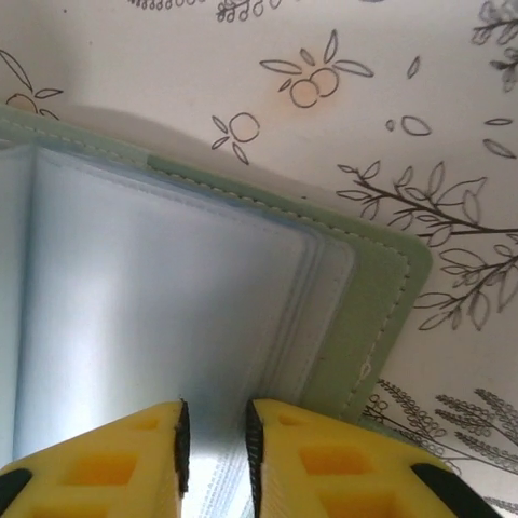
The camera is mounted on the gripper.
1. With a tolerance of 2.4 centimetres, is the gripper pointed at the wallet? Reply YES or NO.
NO
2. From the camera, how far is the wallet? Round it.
10 centimetres
